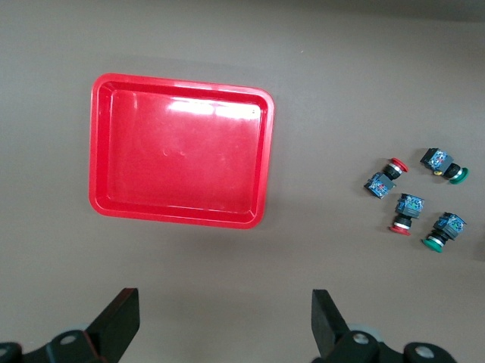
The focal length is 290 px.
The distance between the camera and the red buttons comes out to 0.55 metres.
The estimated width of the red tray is 0.33 metres.
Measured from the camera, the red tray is 0.57 metres away.
